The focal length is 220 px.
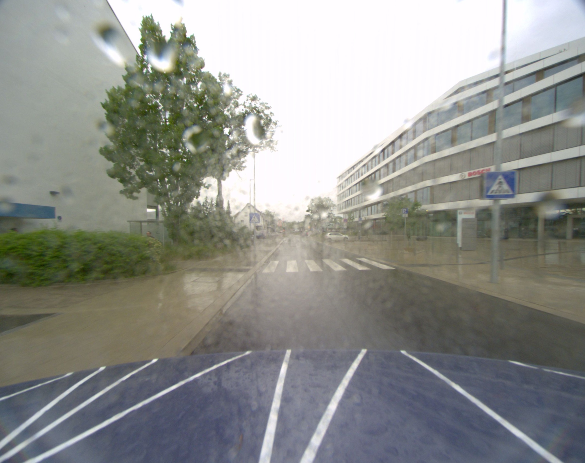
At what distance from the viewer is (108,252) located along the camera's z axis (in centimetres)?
666

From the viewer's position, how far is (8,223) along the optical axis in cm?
1032

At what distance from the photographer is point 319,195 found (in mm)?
78640

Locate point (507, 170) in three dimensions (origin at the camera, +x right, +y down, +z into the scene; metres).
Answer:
(27.29, -7.68, 28.99)

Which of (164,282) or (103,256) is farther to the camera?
(164,282)

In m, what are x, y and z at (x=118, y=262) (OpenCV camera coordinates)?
(-5.46, 0.97, 6.87)

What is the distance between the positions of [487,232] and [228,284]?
40365 millimetres

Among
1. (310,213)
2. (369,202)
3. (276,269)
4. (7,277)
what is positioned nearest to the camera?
(7,277)

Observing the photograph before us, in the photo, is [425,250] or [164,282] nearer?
[164,282]

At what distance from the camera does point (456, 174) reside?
34595mm

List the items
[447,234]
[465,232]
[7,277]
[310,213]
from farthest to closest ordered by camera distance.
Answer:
1. [310,213]
2. [447,234]
3. [465,232]
4. [7,277]

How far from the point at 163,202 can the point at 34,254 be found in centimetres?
834

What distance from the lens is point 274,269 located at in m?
10.5

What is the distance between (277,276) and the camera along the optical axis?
8.89m

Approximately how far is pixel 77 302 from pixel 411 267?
1164 cm

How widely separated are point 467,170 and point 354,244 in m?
21.7

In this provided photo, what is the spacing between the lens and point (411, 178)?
4436 centimetres

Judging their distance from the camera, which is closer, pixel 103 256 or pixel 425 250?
pixel 103 256

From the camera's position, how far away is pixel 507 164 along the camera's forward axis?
28.9m

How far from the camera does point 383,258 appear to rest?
13.5 meters

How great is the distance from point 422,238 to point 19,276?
35.9 meters

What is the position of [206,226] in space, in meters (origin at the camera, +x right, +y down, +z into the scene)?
(-8.75, -0.44, 22.50)

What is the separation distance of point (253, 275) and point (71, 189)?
44.1 feet
